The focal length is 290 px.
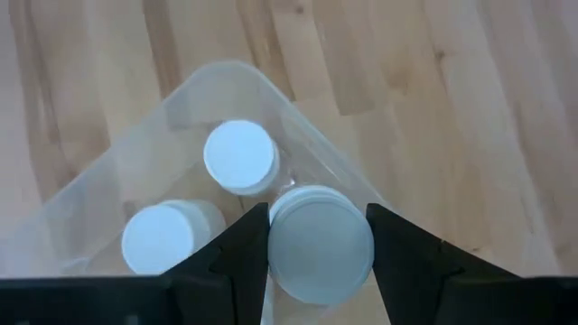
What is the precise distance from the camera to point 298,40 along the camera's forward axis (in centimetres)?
23.1

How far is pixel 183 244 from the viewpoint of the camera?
0.141 meters

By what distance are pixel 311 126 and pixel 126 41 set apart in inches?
6.20

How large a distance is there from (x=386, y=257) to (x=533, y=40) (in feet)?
0.866

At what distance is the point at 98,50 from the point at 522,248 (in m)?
0.361

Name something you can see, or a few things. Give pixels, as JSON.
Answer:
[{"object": "clear tub", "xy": [287, 135]}]

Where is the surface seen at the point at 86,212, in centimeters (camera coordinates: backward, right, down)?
(-21.2, -15.0, 3.4)

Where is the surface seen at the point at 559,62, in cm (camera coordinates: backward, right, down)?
(-23.8, 22.0, -8.5)

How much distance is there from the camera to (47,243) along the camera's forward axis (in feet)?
0.686

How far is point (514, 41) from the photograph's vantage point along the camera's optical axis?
23.8 cm

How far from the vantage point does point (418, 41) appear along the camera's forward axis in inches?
9.24

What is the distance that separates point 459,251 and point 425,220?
16.7cm

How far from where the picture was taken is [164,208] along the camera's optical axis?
141mm

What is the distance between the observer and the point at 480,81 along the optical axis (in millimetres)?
234

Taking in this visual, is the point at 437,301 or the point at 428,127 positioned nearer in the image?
the point at 437,301

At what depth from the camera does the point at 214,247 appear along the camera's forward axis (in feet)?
0.231

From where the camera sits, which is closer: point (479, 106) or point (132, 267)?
point (132, 267)
